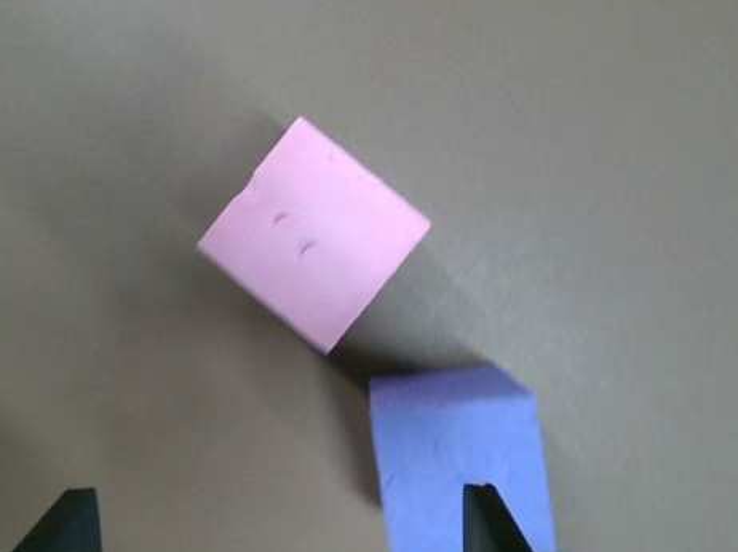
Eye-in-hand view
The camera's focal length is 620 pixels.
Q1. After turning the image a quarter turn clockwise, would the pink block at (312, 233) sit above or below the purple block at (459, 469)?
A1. above

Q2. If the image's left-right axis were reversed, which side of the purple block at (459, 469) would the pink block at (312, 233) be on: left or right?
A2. right

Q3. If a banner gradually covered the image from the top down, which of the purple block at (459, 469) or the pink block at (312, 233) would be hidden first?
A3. the pink block

